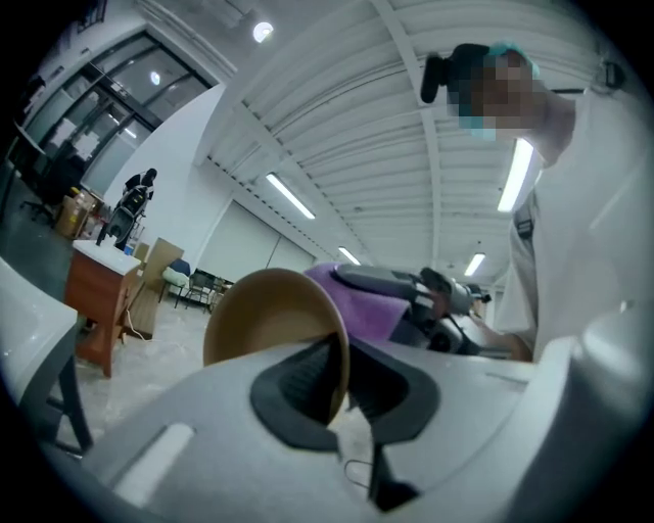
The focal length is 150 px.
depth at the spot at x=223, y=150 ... 221.6 centimeters
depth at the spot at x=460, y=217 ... 220.0 centimeters
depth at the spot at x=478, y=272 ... 342.5 centimeters
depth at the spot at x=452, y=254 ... 337.2 centimeters
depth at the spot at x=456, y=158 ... 137.2 centimeters
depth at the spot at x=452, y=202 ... 201.2 centimeters
